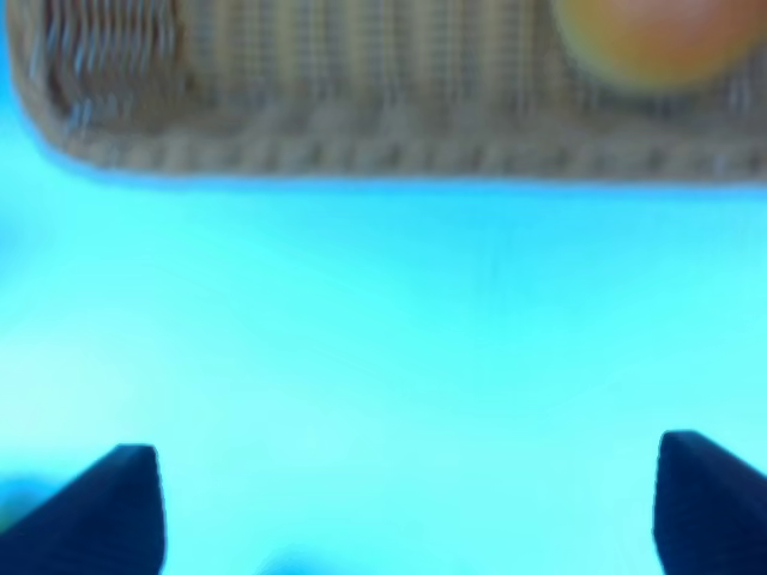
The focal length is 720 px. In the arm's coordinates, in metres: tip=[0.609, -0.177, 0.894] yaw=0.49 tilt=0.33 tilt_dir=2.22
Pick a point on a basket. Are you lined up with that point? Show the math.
Basket: at (361, 84)
Spot straight below the gripper: (414, 342)
Error right in the picture ≈ -0.019 m
Error up in the picture ≈ 0.098 m
Picture right, in the arm's axes = (cos(yaw), sin(yaw)) = (cos(0.49), sin(0.49)) = (0.882, 0.471)
Picture up, in the arm's axes = (-sin(yaw), cos(yaw)) = (-0.471, 0.882)
Move = error right * picture right + error up * picture up = -0.019 * (0.882, 0.471) + 0.098 * (-0.471, 0.882) = (-0.063, 0.077) m
Goal = tip + move = (0.609, -0.177) + (-0.063, 0.077) = (0.546, -0.100) m
Length of the move = sqrt((-0.063)^2 + 0.077^2) = 0.099 m
Lined up (within 0.02 m)? 0.099 >= 0.02, so no
